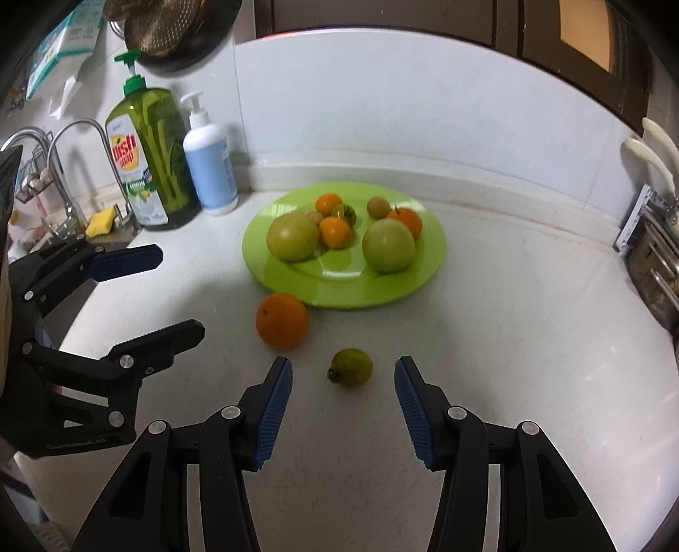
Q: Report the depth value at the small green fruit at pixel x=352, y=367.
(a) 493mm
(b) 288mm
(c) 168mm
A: (c)
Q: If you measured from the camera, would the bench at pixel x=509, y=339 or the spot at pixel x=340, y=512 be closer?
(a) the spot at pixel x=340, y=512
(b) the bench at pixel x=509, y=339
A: (a)
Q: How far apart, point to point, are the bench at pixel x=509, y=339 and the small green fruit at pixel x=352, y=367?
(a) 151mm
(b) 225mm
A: (a)
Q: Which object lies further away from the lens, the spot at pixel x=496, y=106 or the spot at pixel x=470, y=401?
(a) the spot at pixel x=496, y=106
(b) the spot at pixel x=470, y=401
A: (a)
